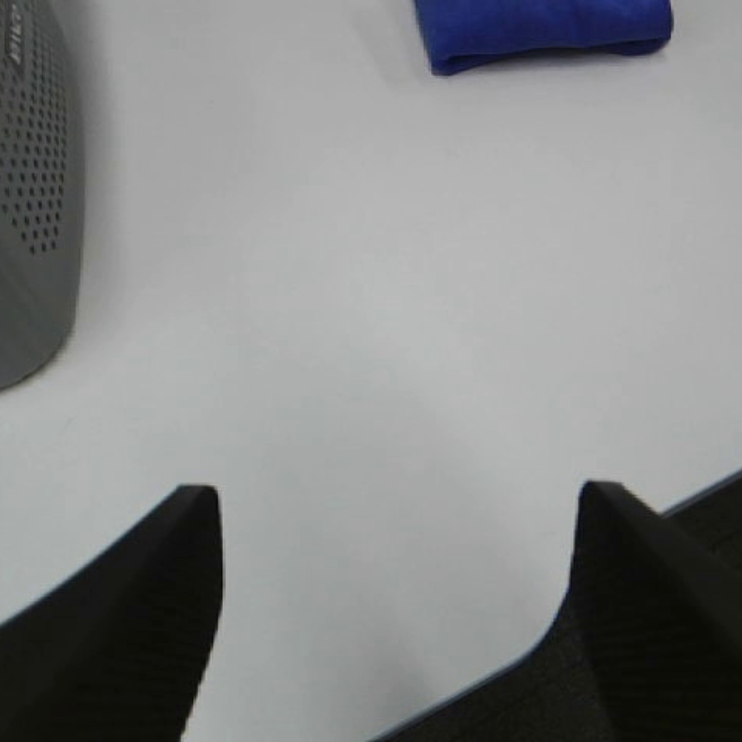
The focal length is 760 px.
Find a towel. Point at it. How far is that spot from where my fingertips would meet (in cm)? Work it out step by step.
Where the fingertips would meet: pixel (395, 537), depth ≈ 12.1 cm
Towel: pixel (546, 31), depth ≈ 51.4 cm
Ahead = object depth - fingertip depth = 51.4 - 12.1 = 39.3 cm
Right of the fingertips ≈ 10.1 cm
Down from the fingertips ≈ -23.6 cm
Distance = √(ahead² + right² + down²) = √(39.3² + 10.1² + (-23.6)²) = 46.9 cm
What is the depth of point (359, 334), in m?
0.42
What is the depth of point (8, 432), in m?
0.40
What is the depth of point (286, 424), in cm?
39.7
